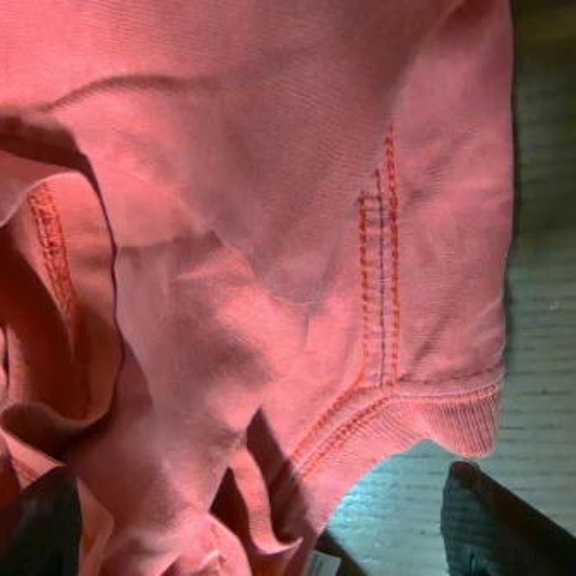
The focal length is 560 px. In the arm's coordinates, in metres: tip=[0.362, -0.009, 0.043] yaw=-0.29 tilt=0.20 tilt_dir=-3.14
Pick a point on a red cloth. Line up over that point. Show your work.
Red cloth: pixel (187, 318)
Going straight down, the gripper lands at: (291, 374)
Offset right in the image ≈ -0.023 m
Offset up in the image ≈ 0.015 m
Image right, in the arm's axes = (cos(yaw), sin(yaw)) = (cos(-0.29), sin(-0.29)) = (0.958, -0.286)
Image up, in the arm's axes = (-sin(yaw), cos(yaw)) = (0.286, 0.958)
Move = offset right · image right + offset up · image up = -0.023 · (0.958, -0.286) + 0.015 · (0.286, 0.958) = (-0.018, 0.021) m
New position = tip + move = (0.362, -0.009) + (-0.018, 0.021) = (0.344, 0.012) m
Length of the move = √((-0.018)² + 0.021²) = 0.028 m
Lined up to begin with (within 0.02 m)? 0.028 ≥ 0.02, so no
